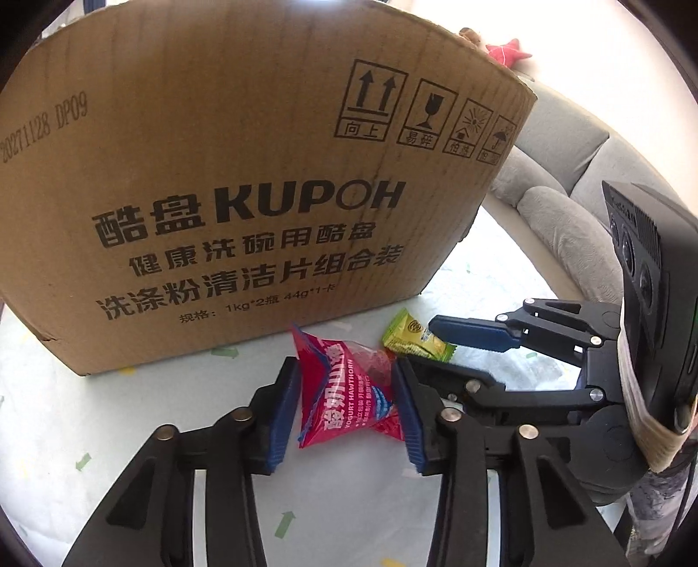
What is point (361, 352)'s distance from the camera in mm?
126

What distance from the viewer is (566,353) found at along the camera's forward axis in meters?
0.105

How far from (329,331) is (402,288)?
0.051 metres

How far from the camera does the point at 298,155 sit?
64 mm

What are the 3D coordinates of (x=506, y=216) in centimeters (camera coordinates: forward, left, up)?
(66.7, -47.9, 23.6)

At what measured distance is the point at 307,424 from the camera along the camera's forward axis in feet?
0.328

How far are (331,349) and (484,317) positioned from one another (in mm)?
136

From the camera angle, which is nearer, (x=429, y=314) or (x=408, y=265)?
(x=408, y=265)

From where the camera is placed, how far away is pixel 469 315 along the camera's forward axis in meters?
0.188

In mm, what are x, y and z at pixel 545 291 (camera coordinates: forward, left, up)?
(241, -226, 6)

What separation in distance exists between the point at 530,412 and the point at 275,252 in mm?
117

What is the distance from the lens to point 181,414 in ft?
0.342

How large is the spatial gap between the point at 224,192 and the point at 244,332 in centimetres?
7.9

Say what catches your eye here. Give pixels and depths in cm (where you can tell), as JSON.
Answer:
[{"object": "red star-shaped toy", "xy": [508, 52]}, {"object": "big cardboard box", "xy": [244, 183], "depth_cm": 6.4}, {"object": "red hawthorn packet", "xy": [345, 388], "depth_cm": 10.4}]

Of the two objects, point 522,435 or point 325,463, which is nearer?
point 522,435

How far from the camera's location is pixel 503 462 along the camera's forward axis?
2.43 inches

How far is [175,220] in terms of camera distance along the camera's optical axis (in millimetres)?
62

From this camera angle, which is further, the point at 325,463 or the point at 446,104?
the point at 325,463
